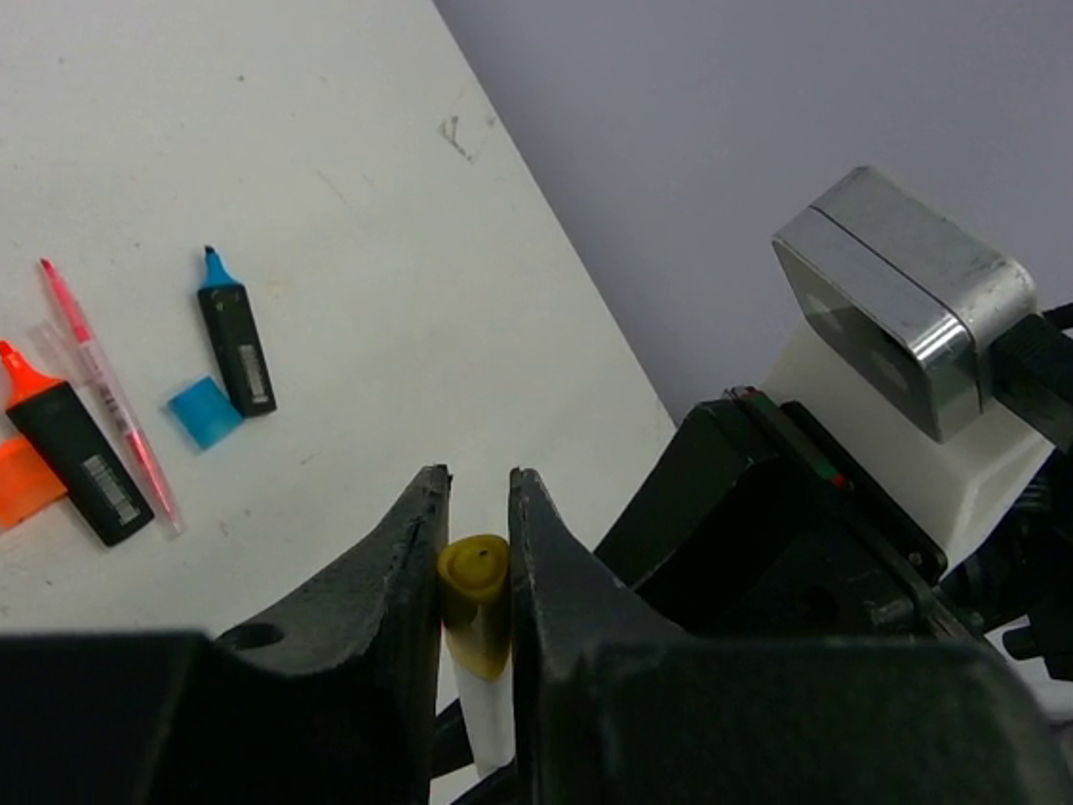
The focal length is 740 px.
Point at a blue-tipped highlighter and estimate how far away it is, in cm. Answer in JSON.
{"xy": [236, 343], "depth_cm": 39.8}
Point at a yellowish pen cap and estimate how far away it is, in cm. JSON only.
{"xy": [474, 581], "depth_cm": 11.2}
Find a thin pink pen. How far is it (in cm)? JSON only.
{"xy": [107, 391], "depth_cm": 34.5}
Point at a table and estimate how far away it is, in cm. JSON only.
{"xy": [141, 120], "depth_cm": 42.1}
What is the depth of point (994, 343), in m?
0.119
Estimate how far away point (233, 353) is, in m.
0.395
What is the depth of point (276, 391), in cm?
42.2
